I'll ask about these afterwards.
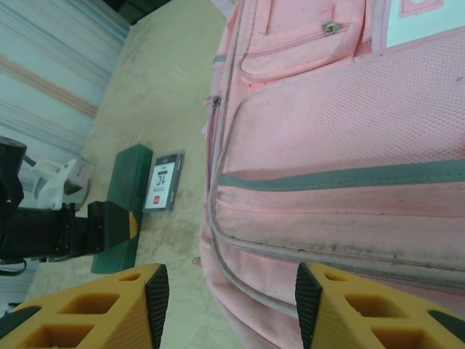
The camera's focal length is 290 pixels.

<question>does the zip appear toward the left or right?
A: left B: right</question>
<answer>B</answer>
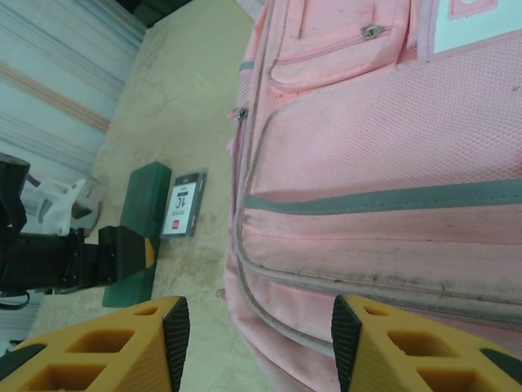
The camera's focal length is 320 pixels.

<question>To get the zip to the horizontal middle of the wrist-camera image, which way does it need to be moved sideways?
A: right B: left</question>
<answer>B</answer>
